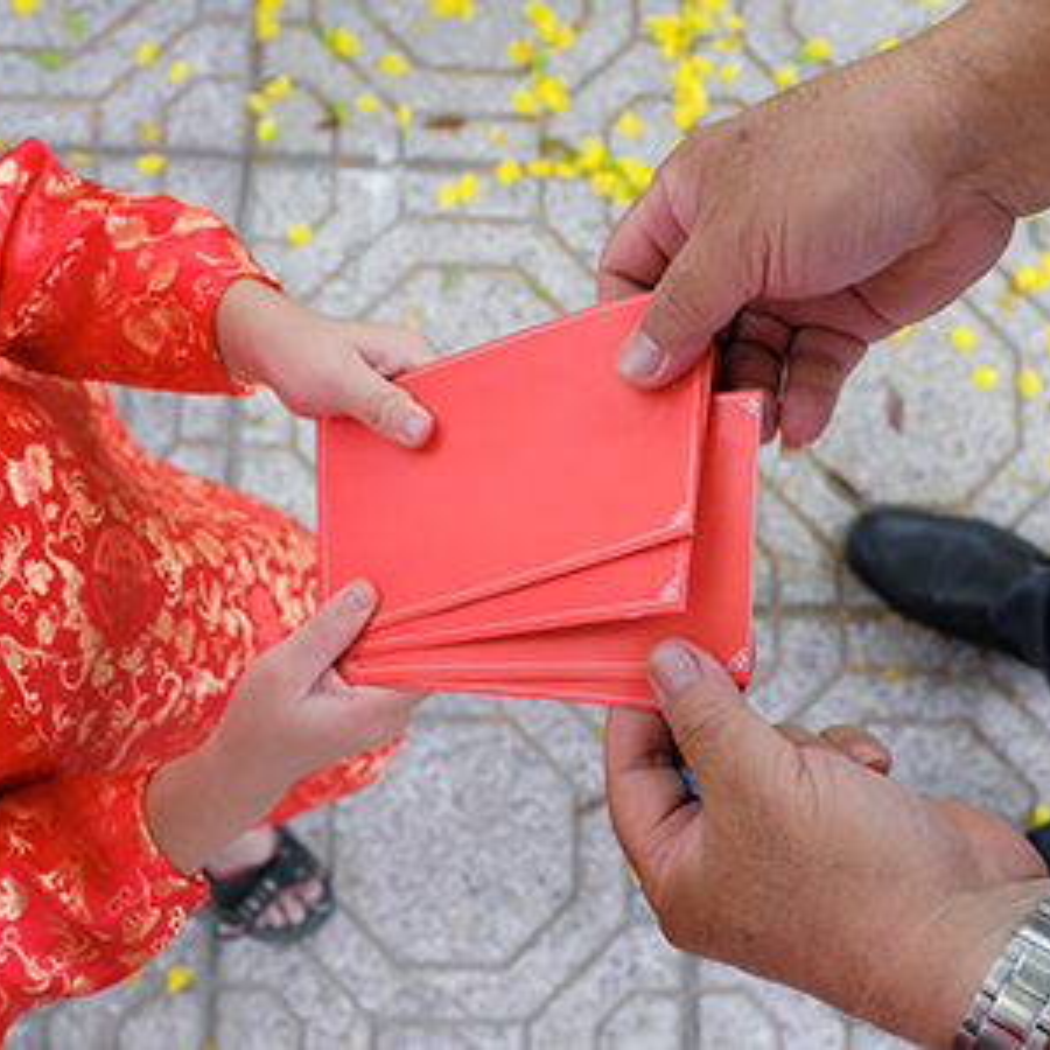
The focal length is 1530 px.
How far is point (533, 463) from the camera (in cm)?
47.5
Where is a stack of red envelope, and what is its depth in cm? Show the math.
Location: (547, 519)
Endpoints: (323, 565), (754, 477)
Apparent size = sqrt((754 - 323)^2 + (565 - 477)^2) = 440 px
Physical size: about 13.5 cm
Depth = focal length * physical size / apparent size = 1530 * 13.5 / 440 = 46.9 cm
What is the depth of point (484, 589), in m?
0.468
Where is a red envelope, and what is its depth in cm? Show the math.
Location: (621, 642)
Endpoints: (351, 680), (750, 523)
Apparent size = sqrt((750 - 351)^2 + (680 - 523)^2) = 429 px
Physical size: about 13.0 cm
Depth = focal length * physical size / apparent size = 1530 * 13.0 / 429 = 46.4 cm
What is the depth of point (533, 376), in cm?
48.0
